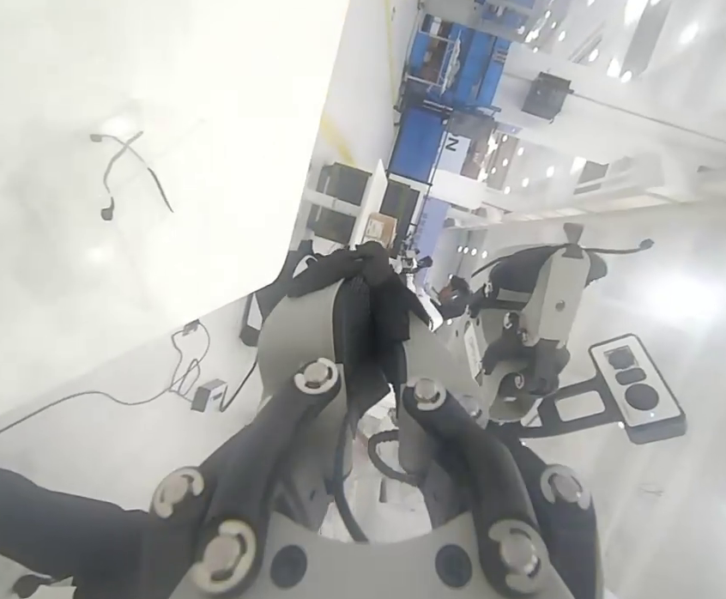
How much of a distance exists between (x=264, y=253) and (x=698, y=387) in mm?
5092

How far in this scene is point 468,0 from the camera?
14.219 feet

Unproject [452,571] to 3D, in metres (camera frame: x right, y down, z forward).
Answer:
(0.014, 0.043, 0.060)

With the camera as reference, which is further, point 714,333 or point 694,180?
point 694,180

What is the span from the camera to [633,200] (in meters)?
5.04

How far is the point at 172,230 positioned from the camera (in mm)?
323

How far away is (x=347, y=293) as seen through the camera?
4.81 inches

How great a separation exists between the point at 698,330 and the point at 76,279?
5.43 m

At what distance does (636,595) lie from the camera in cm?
387.6

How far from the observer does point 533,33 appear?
15.935ft

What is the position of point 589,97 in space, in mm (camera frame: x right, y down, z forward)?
(3038, -2701, 4922)

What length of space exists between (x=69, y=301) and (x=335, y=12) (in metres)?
0.50

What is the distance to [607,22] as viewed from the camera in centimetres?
481.9

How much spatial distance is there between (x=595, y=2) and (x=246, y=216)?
6513mm

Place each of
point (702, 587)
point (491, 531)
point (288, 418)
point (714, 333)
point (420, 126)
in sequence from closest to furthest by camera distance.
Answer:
point (491, 531) → point (288, 418) → point (702, 587) → point (714, 333) → point (420, 126)

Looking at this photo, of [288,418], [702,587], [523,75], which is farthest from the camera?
[523,75]

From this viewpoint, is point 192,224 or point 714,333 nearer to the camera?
point 192,224

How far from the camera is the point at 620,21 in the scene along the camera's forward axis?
4.80 meters

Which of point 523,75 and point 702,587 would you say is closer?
point 702,587

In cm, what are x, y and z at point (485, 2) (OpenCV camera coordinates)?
(142.4, -342.5, 428.7)

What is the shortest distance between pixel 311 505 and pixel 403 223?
299.1 cm

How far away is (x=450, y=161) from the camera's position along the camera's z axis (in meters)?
5.95

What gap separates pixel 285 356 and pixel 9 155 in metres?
0.17
